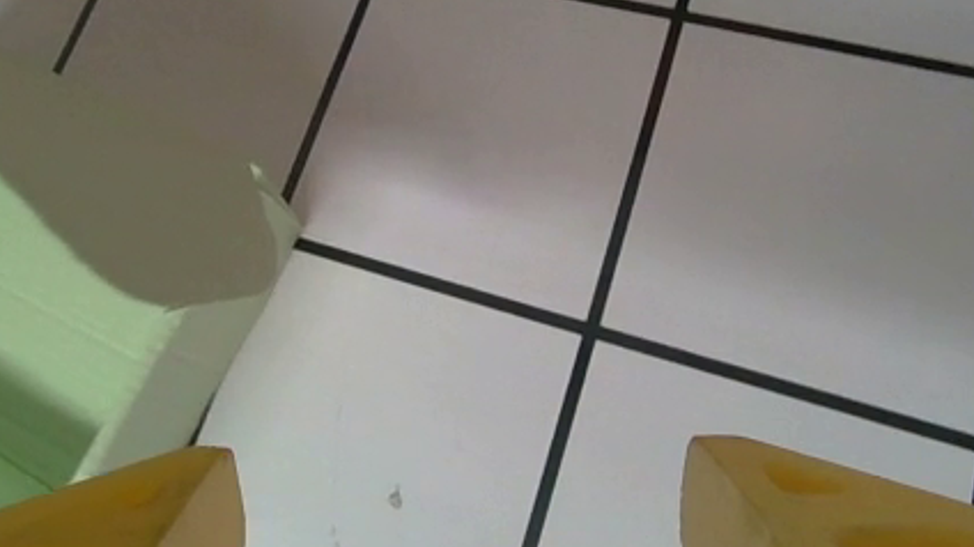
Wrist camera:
gripper advance to level with the paper box seen at (x=8, y=272):
0.174 m
the paper box seen at (x=8, y=272) left-right relation to gripper:
Left
